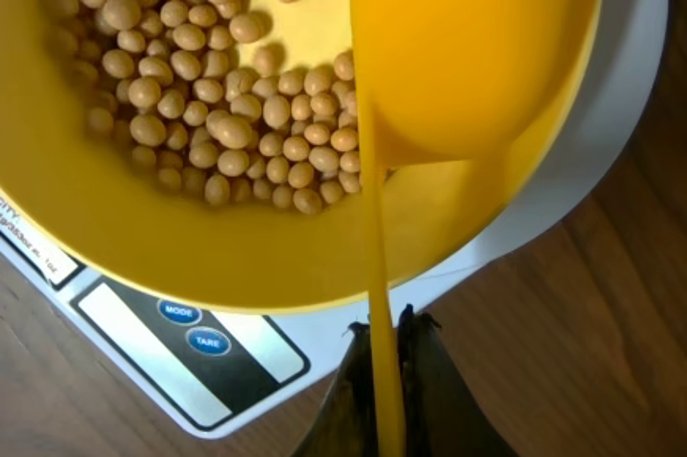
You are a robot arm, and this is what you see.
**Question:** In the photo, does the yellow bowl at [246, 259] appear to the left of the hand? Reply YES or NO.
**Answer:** YES

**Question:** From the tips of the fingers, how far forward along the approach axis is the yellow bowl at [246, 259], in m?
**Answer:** 0.039m

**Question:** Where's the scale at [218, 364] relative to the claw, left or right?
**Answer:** left

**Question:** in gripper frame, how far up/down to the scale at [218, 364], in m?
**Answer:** down by 0.060m

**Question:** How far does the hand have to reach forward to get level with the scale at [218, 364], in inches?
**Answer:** 2.4in

